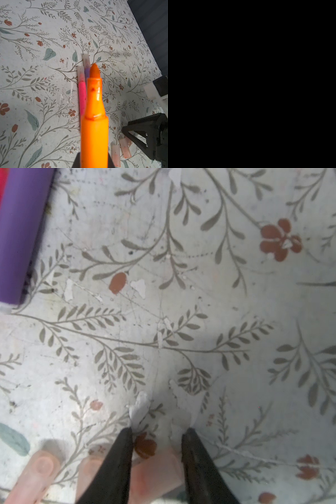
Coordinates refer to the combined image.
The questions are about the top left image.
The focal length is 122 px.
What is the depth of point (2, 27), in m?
0.199
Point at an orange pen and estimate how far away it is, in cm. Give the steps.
Pixel: (94, 140)
Endpoints: (81, 130), (108, 130)
Apparent span = 108 - 81 = 27 px
Physical span ≈ 1.4 cm
Distance = focal length · physical span / apparent span = 122 · 1.4 / 27 = 6.3 cm
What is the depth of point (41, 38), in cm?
23.8
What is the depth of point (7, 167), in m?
0.144
